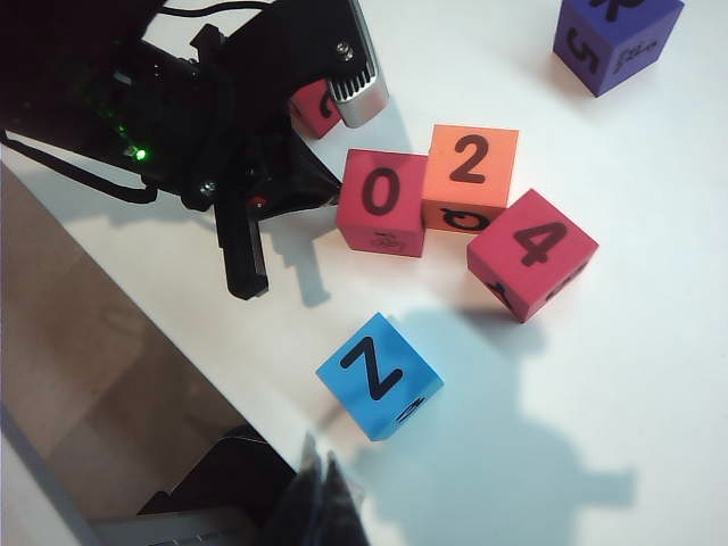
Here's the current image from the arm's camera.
The additional distance from the camera to point (554, 61), beyond point (522, 319), is 56 millimetres.
The additional distance from the camera to point (130, 319), beyond point (94, 226), is 793 millimetres.
Point (200, 282) is more remote from the camera than point (300, 190) by 84 millimetres.
Straight-line distance, point (300, 190) to point (130, 319): 1059 millimetres.
The distance from point (522, 319) to point (554, 61) is 191 millimetres.
